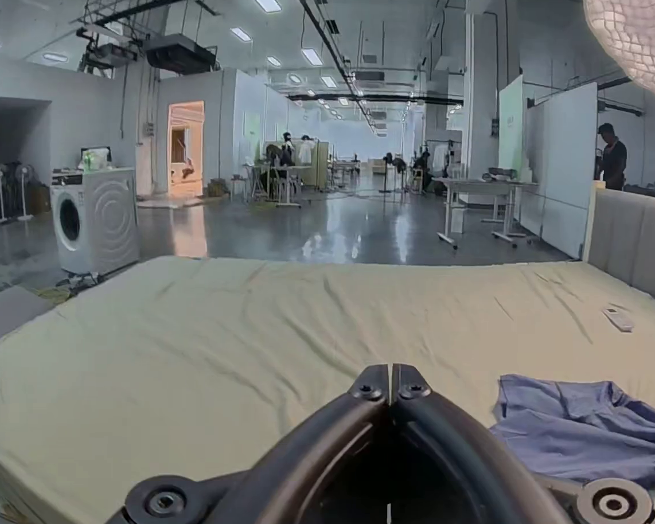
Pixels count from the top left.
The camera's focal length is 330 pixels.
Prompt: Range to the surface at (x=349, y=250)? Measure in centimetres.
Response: Maybe 338.1 centimetres.

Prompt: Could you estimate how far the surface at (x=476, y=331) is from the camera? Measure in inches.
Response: Estimated at 29.6 inches.

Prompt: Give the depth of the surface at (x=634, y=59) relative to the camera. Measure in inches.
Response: It's 29.5 inches away.

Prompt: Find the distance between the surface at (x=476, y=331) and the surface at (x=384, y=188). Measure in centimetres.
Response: Looks like 702.7 centimetres.

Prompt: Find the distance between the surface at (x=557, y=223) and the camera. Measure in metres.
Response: Roughly 2.940 metres.

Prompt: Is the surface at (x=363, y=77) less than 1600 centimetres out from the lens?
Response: Yes.

